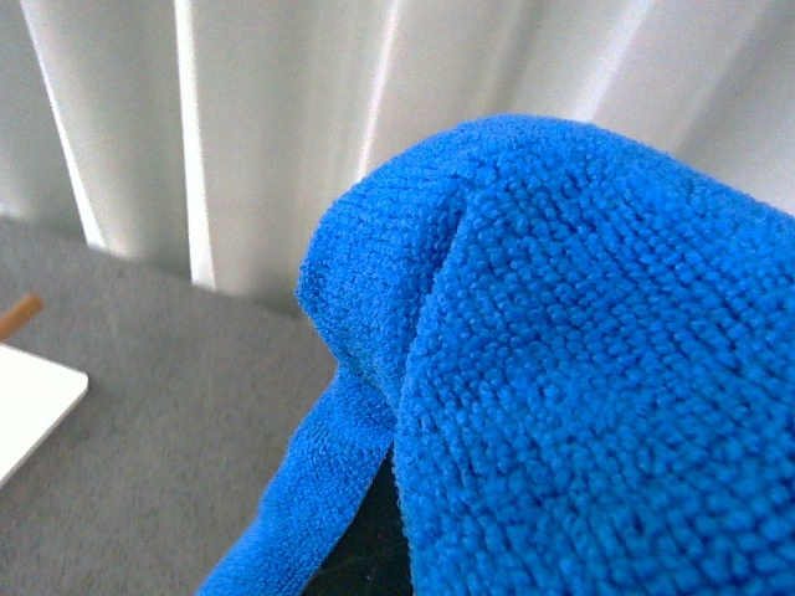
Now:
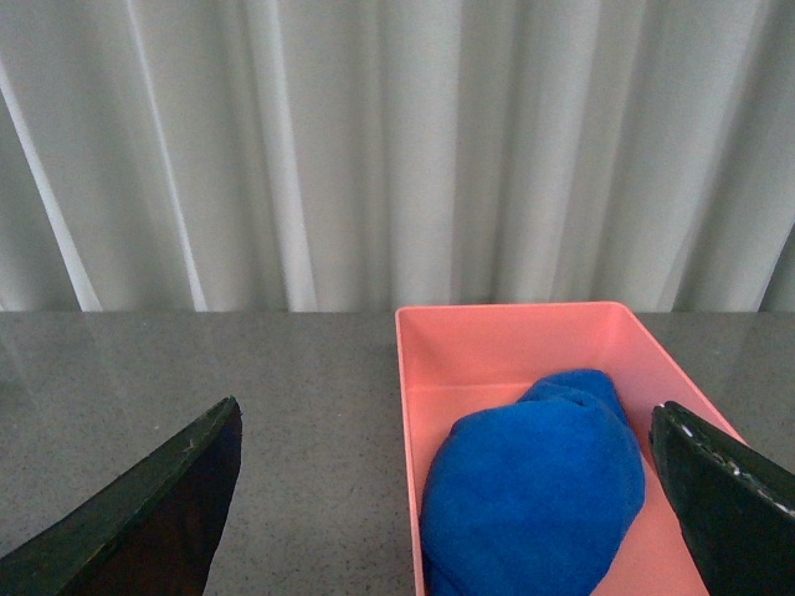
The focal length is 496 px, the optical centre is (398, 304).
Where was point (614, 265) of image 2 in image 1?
out of view
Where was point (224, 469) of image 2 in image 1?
on the gripper
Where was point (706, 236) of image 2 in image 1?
out of view
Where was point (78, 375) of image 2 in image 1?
[183, 400]
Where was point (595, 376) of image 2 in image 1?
out of view
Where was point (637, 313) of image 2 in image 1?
out of view
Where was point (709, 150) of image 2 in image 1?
out of view
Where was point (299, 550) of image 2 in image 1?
out of view
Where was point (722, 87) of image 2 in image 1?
out of view
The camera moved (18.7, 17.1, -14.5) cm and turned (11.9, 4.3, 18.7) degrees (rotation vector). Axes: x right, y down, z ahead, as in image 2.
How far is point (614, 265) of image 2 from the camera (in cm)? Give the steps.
Match in image 1: out of view, so can't triangulate
Depth by eye ≈ 68.1 cm
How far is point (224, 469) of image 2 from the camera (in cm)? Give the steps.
Match in image 1: it moves with the camera, so can't triangulate
Depth by eye ≈ 9.2 cm
